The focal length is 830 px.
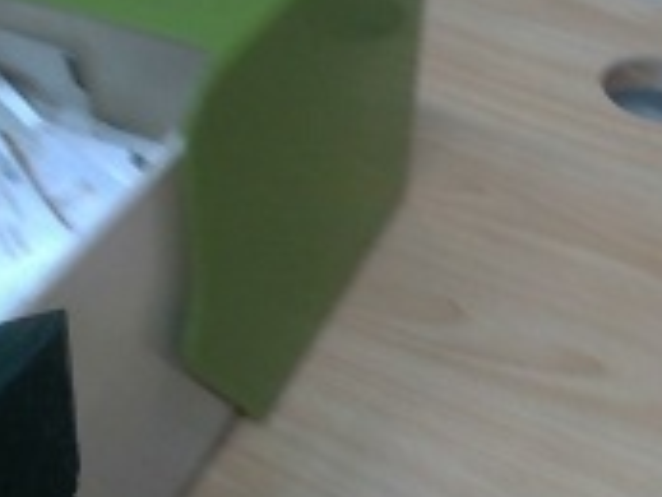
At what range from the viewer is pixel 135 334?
0.576 feet

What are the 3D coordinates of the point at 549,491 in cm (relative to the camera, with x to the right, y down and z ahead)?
(6.4, 7.1, 23.9)

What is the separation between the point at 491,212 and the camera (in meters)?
0.324

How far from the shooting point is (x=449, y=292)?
0.965 feet

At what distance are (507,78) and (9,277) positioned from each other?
0.919 ft

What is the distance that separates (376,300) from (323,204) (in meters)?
0.059

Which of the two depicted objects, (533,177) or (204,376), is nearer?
(204,376)

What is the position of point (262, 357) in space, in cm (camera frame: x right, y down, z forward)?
(-2.0, 3.2, 23.7)

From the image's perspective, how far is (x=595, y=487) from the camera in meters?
0.240

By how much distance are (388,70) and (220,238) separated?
101mm

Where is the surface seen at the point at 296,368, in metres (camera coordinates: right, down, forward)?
(-0.011, 0.039, 0.268)

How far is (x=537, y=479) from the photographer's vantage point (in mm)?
242

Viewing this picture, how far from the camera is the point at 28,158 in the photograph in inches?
7.56

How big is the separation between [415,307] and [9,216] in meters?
0.153

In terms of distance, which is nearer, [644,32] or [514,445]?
[514,445]

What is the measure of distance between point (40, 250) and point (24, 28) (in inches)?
3.19

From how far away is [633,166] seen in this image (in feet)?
1.129

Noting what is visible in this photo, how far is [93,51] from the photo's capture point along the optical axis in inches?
8.37

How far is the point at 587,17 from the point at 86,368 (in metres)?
0.343

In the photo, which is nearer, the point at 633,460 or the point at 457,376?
the point at 633,460

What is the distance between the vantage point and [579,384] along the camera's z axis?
0.267 meters

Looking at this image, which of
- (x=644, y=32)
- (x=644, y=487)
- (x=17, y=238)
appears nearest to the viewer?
(x=17, y=238)

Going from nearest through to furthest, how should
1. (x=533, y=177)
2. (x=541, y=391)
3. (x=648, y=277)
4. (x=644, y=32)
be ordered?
(x=541, y=391) < (x=648, y=277) < (x=533, y=177) < (x=644, y=32)
